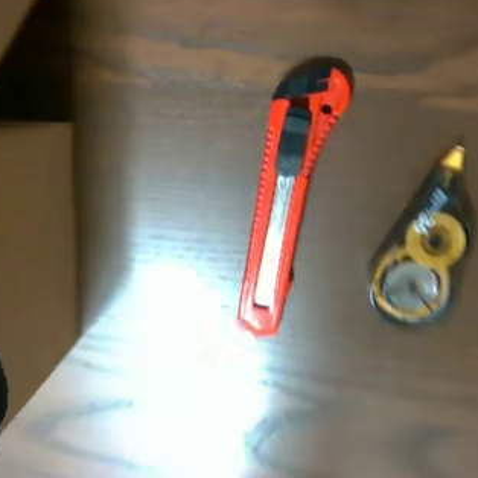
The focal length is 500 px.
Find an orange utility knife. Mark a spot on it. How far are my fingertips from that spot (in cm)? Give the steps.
Where the fingertips would meet: at (239, 383), depth ~ 9.5 cm
Orange utility knife: at (311, 98), depth ~ 24.5 cm
Forward = object depth - fingertip depth = 24.5 - 9.5 = 15.0 cm
Right of the fingertips ~ 3.5 cm
Down from the fingertips ~ -8.6 cm
Distance = sqrt(forward**2 + right**2 + down**2) = sqrt(15.0**2 + 3.5**2 + (-8.6)**2) = 17.6 cm
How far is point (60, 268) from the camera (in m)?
0.27
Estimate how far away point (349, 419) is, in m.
0.29
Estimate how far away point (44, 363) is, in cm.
25.8
